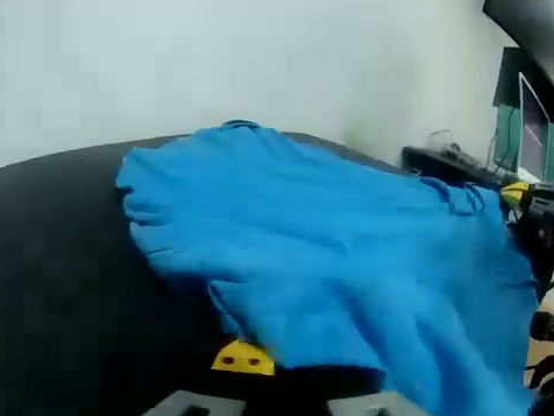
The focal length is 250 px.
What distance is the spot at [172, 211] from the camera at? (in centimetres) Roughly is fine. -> 20
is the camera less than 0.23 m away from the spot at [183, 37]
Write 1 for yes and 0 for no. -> 0
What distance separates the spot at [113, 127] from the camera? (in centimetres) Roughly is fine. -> 45
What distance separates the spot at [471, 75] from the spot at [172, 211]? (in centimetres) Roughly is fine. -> 213
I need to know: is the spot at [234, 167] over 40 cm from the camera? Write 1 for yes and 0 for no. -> 0
